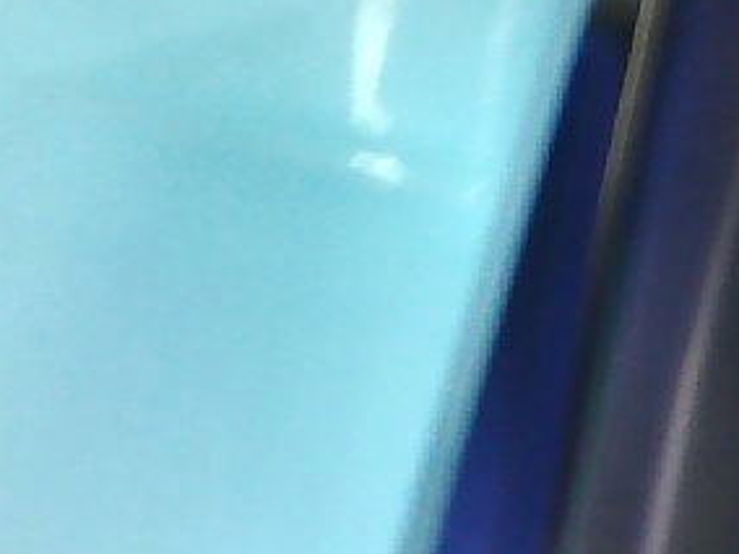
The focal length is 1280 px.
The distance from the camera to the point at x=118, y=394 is 0.289 metres.
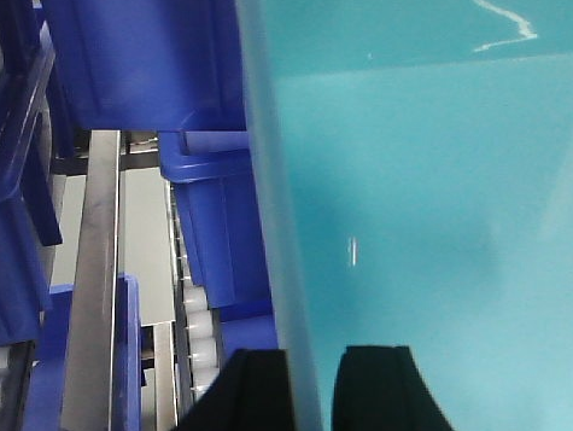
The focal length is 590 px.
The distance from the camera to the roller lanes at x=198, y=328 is 0.597 metres.
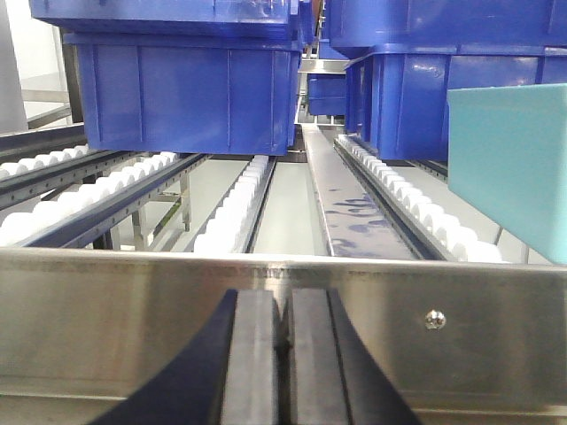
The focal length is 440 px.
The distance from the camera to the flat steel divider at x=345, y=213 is 0.331 metres.
